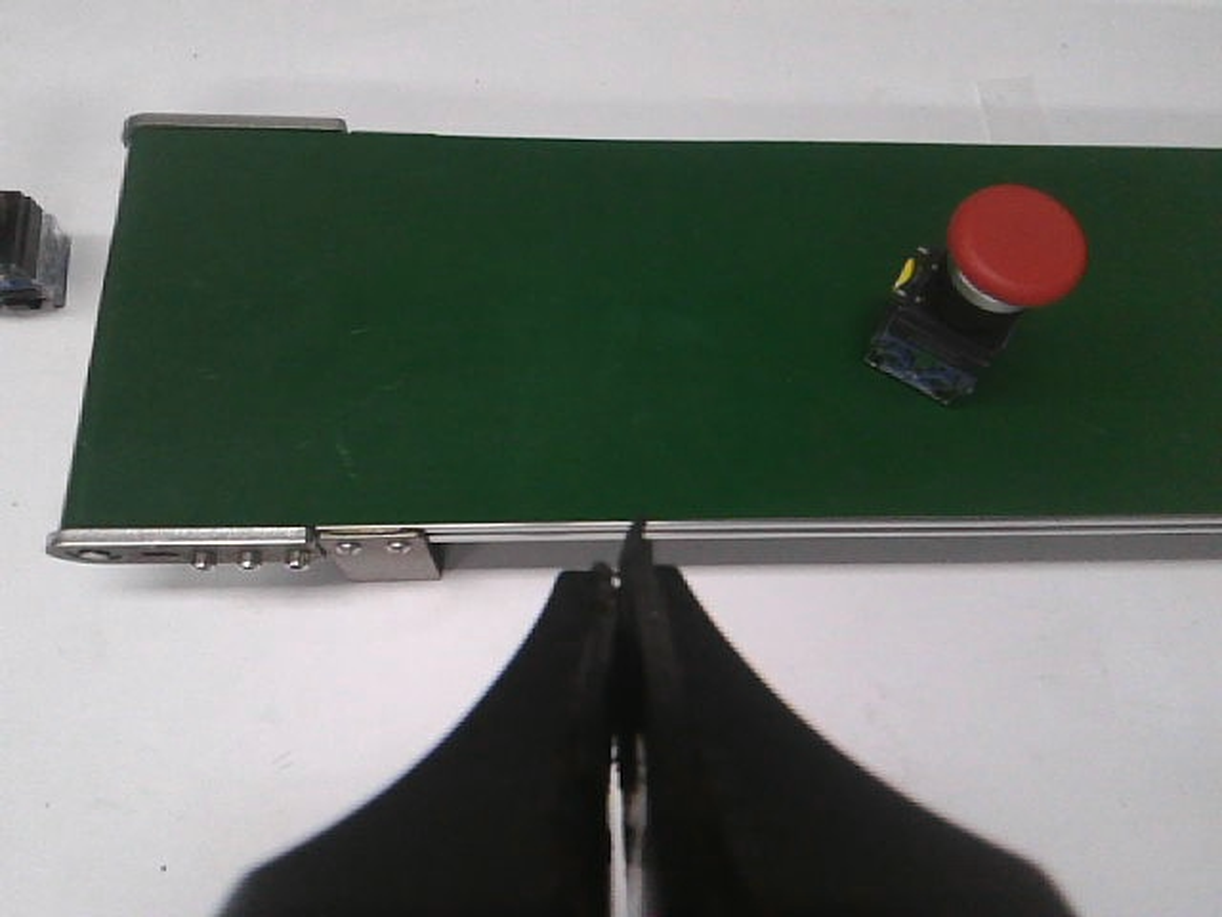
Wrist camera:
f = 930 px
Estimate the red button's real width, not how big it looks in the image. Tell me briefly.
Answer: Looks like 0.038 m.
